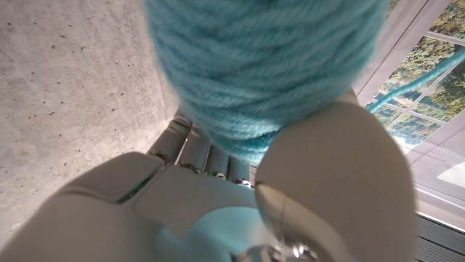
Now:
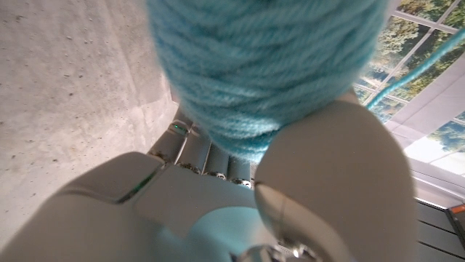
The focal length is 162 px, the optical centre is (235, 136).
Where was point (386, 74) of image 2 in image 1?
[419, 93]
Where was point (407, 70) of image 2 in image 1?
[443, 90]
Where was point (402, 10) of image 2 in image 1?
[436, 31]
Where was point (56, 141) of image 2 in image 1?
[97, 151]
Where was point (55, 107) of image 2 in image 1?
[100, 121]
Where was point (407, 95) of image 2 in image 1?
[444, 116]
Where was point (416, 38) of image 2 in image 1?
[452, 57]
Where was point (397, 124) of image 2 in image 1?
[434, 146]
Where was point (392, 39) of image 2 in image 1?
[425, 59]
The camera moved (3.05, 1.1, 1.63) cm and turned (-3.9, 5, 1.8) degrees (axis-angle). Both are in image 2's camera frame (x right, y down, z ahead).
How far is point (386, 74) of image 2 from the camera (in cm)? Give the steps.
In image 1: (419, 93)
Lens distortion: small
With the camera's turn undone = (419, 93) rotated by (3.9, -5, -1.8) degrees = (391, 80)
Parallax in y = 80 − 74 = 6 px, too small to triangulate
Depth ≈ 54.4 cm
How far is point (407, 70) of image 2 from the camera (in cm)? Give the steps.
In image 1: (443, 90)
Lens distortion: small, but non-square pixels can throw off triangulation
Depth ≈ 52.2 cm
